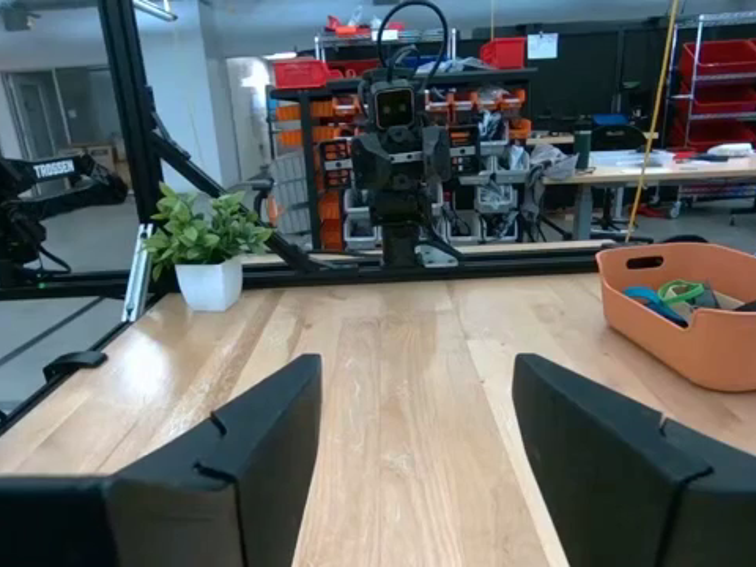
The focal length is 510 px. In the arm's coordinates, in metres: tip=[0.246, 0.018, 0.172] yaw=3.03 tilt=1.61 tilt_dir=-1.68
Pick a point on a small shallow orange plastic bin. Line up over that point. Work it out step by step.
Small shallow orange plastic bin: at (726, 352)
Where the gripper would land: below the picture
Gap right in the picture ≈ 0.269 m
Gap up in the picture ≈ 0.276 m
Picture right, in the arm's axes = (cos(yaw), sin(yaw)) = (cos(3.03), sin(3.03)) = (-0.994, 0.111)
Picture up, in the arm's axes = (-sin(yaw), cos(yaw)) = (-0.111, -0.994)
Move = gap right · picture right + gap up · picture up = 0.269 · (-0.994, 0.111) + 0.276 · (-0.111, -0.994) = (-0.298, -0.244) m
New position = tip + move = (0.246, 0.018) + (-0.298, -0.244) = (-0.052, -0.226) m
Length of the move = √((-0.298)² + (-0.244)²) = 0.385 m
Lined up already (within 0.02 m)? 0.385 ≥ 0.02, so no
